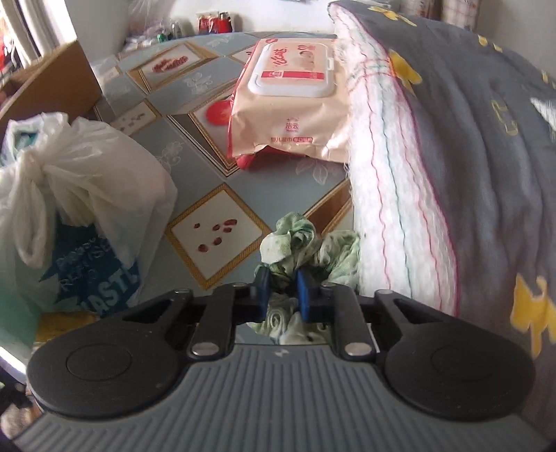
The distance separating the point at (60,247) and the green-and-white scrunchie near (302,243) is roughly 17.0 cm.
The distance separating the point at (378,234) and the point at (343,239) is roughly 2.2 cm.
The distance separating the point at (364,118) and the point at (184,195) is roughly 16.5 cm.
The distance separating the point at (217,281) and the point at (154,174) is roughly 10.7 cm.
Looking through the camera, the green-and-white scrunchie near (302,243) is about 13.4 cm away.
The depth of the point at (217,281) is 18.1 cm.
